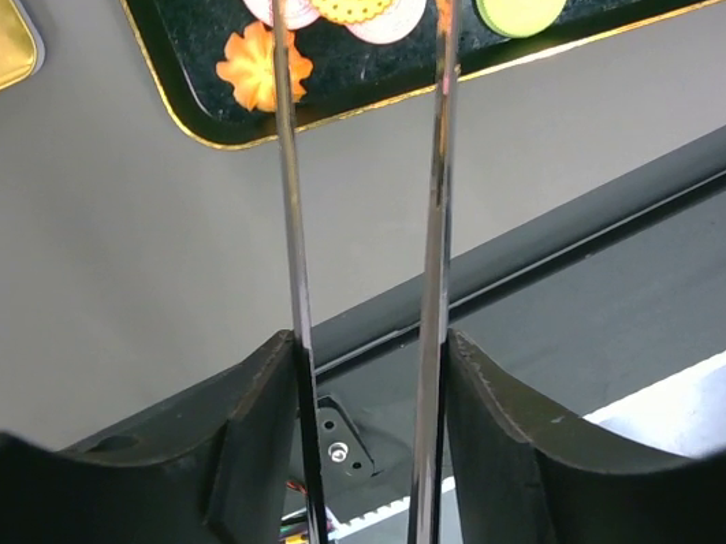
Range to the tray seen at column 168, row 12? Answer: 25.6 centimetres
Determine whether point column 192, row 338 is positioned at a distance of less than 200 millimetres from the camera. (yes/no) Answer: No
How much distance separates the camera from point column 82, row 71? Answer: 26.6 centimetres
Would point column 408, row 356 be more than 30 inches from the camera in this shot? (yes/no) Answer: No
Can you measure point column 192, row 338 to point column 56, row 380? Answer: 9.1 centimetres
